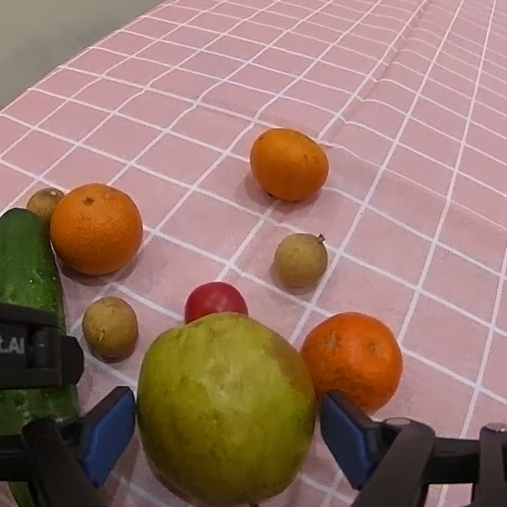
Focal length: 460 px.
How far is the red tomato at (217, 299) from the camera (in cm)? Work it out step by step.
Actual size ≈ 2.5 cm
Edges: (185, 304), (241, 296)
Size in the image = √((241 - 185)² + (304 - 296)²) = 57 px
Distance from the camera = focal length × actual size / size in the image = 460 × 2.5 / 57 = 20.2 cm
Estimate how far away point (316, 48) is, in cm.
37.1
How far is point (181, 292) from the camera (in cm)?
22.6
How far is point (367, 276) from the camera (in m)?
0.234
